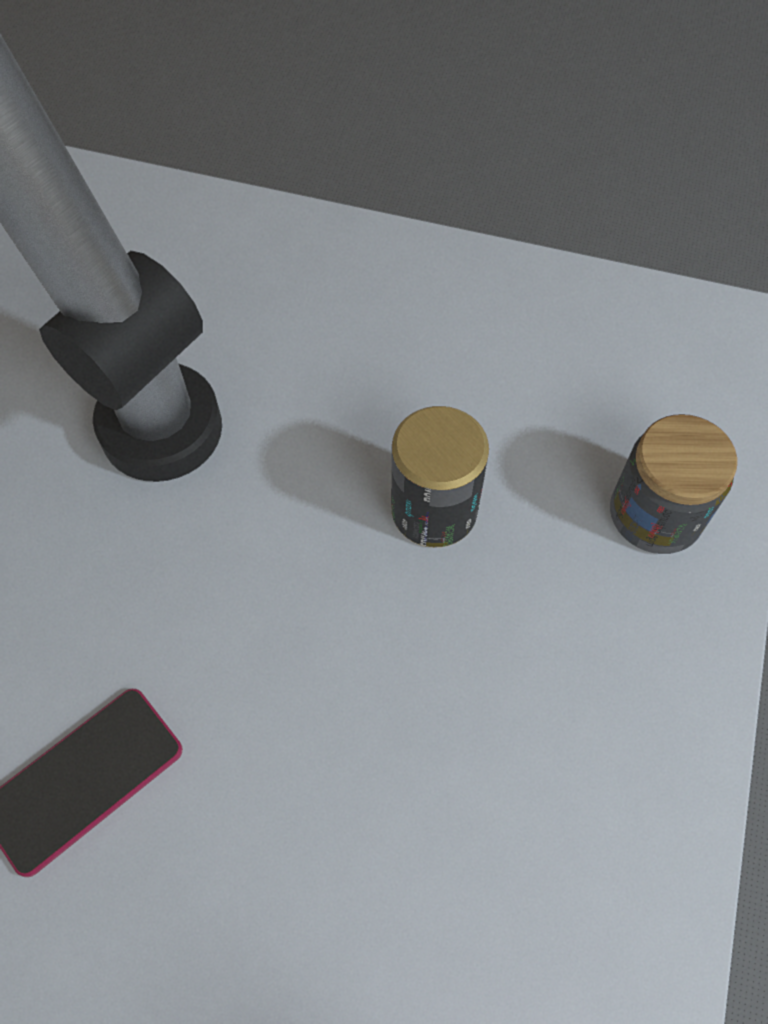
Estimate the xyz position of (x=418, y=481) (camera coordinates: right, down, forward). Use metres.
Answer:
(0.026, -0.023, 0.712)

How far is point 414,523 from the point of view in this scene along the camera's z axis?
0.77 meters

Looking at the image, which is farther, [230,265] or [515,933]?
[230,265]

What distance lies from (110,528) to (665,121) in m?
1.86

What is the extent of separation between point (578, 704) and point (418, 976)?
0.23m

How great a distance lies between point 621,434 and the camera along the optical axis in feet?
2.81

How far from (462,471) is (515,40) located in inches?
77.41

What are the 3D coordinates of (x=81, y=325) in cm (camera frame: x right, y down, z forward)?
(-21.6, -13.3, 68.3)

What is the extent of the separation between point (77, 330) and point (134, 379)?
5.3cm

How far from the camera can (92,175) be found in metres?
1.00

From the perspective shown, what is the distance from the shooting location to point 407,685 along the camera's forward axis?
75.2 centimetres

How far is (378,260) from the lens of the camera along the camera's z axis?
3.115 feet

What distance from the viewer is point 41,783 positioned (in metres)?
0.71

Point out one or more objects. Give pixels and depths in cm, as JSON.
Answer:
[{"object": "can", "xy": [437, 475], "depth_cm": 71.2}]

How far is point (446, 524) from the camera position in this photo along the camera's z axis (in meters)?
0.76

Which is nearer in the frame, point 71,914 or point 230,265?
point 71,914

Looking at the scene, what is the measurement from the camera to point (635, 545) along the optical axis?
79.8 centimetres

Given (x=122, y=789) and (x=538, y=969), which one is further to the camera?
(x=122, y=789)
